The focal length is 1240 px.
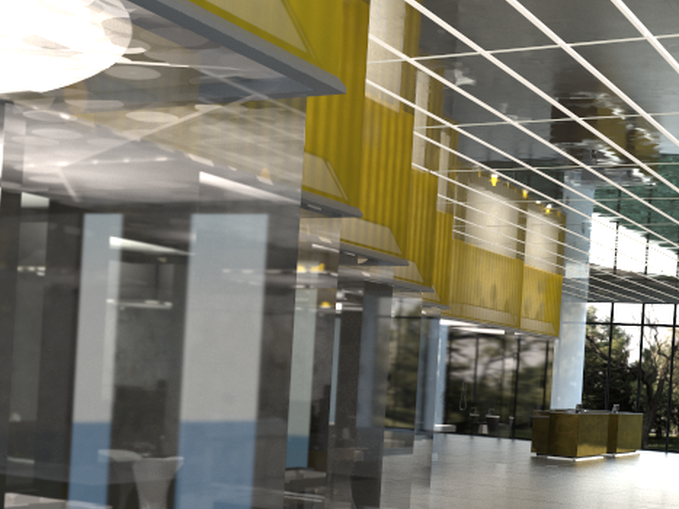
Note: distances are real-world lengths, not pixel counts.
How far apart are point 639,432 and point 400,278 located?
30.1m

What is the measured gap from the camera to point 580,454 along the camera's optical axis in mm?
41541

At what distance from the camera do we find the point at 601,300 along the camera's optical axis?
51.6 m

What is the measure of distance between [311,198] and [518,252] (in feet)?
78.8

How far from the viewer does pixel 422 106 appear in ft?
55.3

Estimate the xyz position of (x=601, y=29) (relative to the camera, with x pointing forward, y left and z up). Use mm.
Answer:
(13042, -2556, 2190)

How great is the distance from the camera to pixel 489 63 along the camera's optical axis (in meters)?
14.5

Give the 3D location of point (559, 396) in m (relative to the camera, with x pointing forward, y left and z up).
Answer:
(49.45, -8.42, -5.59)

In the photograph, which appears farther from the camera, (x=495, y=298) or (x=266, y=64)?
(x=495, y=298)

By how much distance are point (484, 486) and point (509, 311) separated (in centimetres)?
870

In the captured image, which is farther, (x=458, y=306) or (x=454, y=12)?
(x=458, y=306)

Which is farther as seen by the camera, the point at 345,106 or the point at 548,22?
the point at 548,22

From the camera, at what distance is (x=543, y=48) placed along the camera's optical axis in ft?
45.3

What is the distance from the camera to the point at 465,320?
107 feet

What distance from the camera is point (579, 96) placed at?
16.0 m

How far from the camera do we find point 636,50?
45.1 ft

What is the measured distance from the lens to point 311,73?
21.6ft

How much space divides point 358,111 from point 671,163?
9.51 metres

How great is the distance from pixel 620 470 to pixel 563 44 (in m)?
25.5

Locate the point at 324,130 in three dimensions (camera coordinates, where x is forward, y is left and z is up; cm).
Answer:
(1159, 15, 112)

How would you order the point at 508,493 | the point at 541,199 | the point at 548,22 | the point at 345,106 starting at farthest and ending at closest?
the point at 508,493 → the point at 541,199 → the point at 548,22 → the point at 345,106

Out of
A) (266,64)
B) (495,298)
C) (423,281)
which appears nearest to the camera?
(266,64)

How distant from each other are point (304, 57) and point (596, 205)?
19337mm
